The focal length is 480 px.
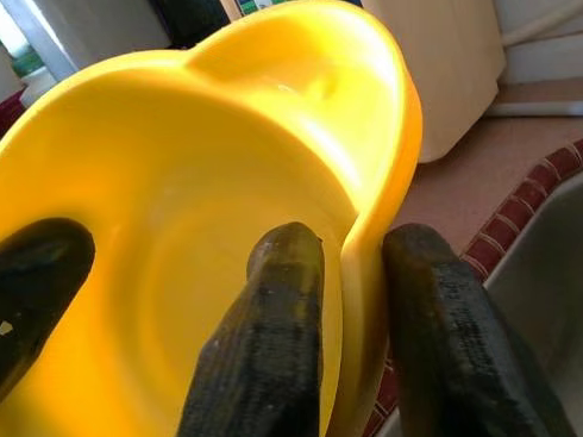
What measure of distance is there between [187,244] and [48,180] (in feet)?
0.145

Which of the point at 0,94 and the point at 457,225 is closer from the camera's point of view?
the point at 457,225

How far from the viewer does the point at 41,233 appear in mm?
136

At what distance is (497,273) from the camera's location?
0.258 metres

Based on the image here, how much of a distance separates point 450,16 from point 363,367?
29.4 cm

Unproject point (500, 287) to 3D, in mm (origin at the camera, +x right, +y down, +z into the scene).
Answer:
(118, 39, 259)

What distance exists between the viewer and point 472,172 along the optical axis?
0.324 meters

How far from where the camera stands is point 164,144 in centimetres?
13.7

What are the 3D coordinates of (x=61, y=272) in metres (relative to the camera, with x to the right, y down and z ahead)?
(-0.065, 0.015, 0.137)

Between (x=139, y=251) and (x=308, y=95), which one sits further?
(x=139, y=251)

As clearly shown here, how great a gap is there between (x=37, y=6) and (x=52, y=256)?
1.117 ft

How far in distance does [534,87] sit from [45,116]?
1.247ft

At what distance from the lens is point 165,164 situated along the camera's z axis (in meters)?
0.144

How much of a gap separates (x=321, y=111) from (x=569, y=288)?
27.1 centimetres

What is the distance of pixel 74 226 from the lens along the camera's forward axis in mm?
143

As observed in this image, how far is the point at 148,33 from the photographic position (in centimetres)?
42.7

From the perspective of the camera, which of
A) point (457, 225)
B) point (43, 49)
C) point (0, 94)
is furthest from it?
point (0, 94)

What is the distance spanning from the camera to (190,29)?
407mm

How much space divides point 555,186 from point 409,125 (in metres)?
0.244

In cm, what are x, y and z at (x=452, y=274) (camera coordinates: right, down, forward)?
(2.6, 0.9, 7.4)

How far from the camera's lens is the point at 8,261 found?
0.127 m

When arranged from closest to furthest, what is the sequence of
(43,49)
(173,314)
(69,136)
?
(69,136) < (173,314) < (43,49)

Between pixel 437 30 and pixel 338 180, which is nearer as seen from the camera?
pixel 338 180
